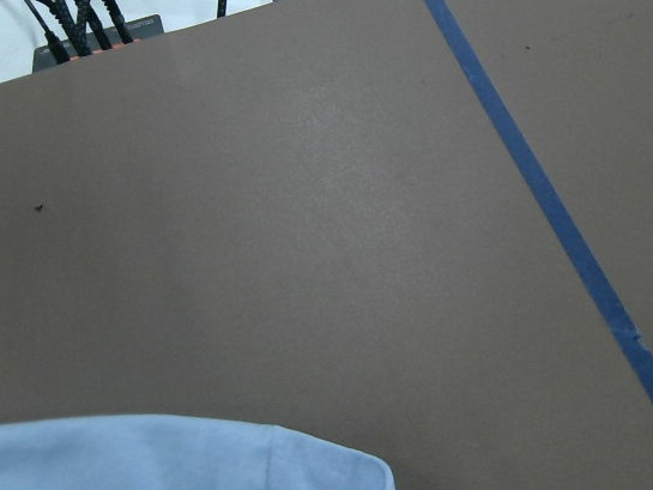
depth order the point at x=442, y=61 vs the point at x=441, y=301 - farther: The point at x=442, y=61.
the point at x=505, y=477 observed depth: 20.4 cm.
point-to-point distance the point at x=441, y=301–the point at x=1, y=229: 19.7 cm.
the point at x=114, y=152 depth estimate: 26.6 cm.
